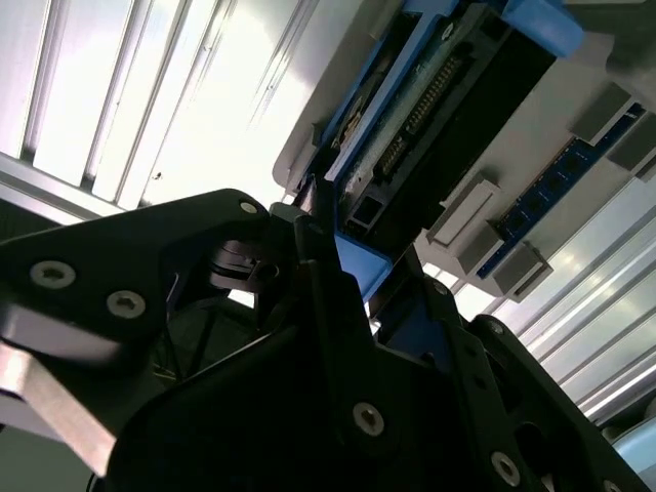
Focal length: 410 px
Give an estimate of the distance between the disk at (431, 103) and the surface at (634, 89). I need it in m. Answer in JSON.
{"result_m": 0.060}

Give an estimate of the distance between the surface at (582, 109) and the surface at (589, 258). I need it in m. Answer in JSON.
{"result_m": 0.125}

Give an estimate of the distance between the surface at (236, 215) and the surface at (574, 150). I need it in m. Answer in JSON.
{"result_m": 0.237}

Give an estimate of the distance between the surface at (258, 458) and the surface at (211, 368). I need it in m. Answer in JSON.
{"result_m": 0.018}

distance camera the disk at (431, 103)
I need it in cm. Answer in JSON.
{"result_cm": 11.2}

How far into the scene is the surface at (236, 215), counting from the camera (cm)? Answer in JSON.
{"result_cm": 10.0}

